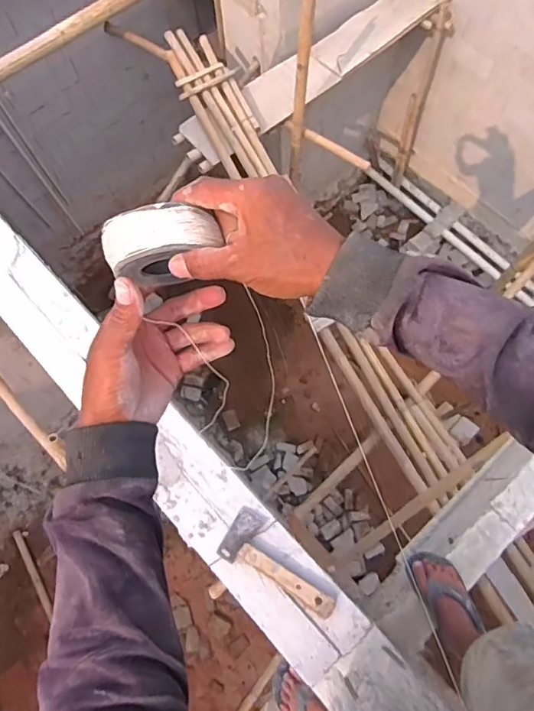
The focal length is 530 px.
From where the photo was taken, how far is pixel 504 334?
32.8 centimetres

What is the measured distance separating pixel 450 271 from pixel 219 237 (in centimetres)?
16.9

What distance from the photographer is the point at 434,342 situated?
0.347 m

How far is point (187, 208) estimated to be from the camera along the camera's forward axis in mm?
380

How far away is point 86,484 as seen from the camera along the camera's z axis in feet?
1.241

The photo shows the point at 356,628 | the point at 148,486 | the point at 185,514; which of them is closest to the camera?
the point at 148,486

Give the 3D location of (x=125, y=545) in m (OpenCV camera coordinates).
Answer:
(-0.100, 0.134, 0.372)

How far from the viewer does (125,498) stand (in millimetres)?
383

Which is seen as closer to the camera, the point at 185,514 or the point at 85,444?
the point at 85,444

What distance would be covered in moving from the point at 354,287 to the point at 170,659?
283mm

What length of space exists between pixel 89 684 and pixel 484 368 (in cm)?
32.0

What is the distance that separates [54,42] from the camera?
6.716 ft

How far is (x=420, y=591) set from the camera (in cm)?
123.4

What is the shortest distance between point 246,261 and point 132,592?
0.242 meters

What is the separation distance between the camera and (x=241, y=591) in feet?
3.160

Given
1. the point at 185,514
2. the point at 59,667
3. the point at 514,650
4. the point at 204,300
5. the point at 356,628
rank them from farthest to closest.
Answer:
the point at 185,514
the point at 356,628
the point at 514,650
the point at 204,300
the point at 59,667

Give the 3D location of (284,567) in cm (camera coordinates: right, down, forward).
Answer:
(3.1, 38.7, 95.9)

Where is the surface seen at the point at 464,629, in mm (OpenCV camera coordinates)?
(436, 605, 1161)

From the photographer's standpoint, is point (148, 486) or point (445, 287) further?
point (148, 486)

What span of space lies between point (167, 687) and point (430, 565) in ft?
3.426

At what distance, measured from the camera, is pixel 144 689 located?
33.1 centimetres

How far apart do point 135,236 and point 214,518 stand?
76.1 cm

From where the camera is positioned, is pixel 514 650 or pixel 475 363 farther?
pixel 514 650
